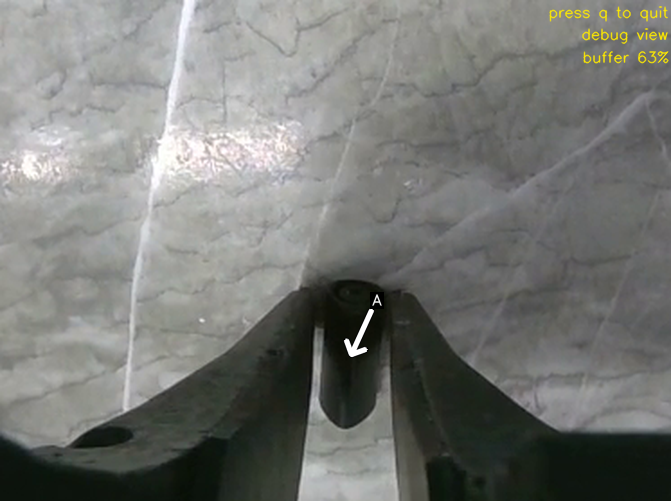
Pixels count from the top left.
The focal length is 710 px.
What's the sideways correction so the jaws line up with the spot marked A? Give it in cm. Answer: Right by 0.1 centimetres.
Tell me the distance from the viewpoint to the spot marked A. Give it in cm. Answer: 14.7 centimetres.
